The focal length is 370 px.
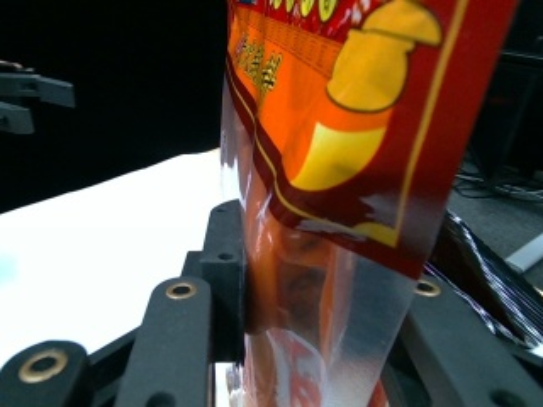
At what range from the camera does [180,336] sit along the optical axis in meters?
0.06

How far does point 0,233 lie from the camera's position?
1.671 feet

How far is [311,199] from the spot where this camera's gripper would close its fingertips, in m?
0.06

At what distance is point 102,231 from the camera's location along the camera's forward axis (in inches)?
20.31

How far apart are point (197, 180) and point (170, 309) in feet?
1.89

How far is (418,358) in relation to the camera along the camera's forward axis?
63 millimetres

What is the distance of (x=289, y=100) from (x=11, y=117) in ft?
1.25

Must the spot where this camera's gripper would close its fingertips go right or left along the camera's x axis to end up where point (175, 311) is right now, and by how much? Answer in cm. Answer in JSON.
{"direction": "left", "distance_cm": 1.9}

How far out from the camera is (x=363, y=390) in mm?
67

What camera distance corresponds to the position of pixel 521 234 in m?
1.54

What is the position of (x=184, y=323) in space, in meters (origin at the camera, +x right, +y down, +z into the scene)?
(-0.015, 0.021, 0.063)

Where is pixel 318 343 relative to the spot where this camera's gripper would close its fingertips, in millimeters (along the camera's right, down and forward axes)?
(6, 18, -47)

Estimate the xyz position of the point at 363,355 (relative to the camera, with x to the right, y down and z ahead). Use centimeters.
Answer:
(1.5, 2.5, 6.2)

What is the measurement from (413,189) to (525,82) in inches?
68.33

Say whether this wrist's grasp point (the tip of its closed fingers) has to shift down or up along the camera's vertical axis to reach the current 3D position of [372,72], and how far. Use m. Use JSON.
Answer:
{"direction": "up", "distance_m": 0.022}

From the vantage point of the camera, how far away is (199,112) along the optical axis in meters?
1.43

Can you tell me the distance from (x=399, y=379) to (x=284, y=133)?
5.0 cm

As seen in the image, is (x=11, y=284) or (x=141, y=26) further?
(x=141, y=26)

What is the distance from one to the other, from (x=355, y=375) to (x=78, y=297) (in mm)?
431

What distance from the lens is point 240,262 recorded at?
0.08m

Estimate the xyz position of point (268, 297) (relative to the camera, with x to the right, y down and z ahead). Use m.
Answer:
(-0.001, 0.018, 0.072)

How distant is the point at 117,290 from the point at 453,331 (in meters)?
0.43

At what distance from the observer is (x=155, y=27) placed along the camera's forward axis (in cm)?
119.7

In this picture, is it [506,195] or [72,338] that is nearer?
[72,338]

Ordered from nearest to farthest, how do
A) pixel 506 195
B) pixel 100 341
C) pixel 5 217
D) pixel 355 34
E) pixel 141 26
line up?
pixel 355 34 → pixel 100 341 → pixel 5 217 → pixel 141 26 → pixel 506 195

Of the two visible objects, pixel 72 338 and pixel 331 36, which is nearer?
pixel 331 36

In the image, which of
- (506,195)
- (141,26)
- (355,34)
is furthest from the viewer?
(506,195)
